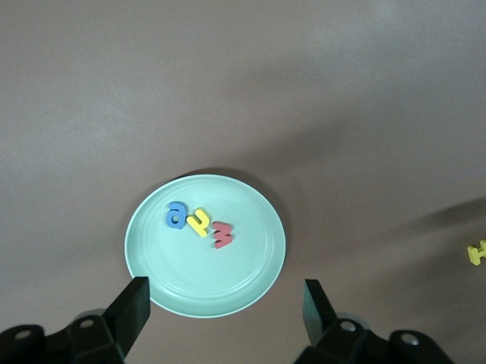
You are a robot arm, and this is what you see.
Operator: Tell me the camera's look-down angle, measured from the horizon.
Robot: 74 degrees
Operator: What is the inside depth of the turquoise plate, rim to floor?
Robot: 0.8 inches
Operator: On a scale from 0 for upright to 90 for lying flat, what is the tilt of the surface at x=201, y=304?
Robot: 56 degrees
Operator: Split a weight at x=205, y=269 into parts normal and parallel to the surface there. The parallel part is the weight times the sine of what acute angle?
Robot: 3 degrees
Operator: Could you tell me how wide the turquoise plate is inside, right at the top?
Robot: 7.5 inches
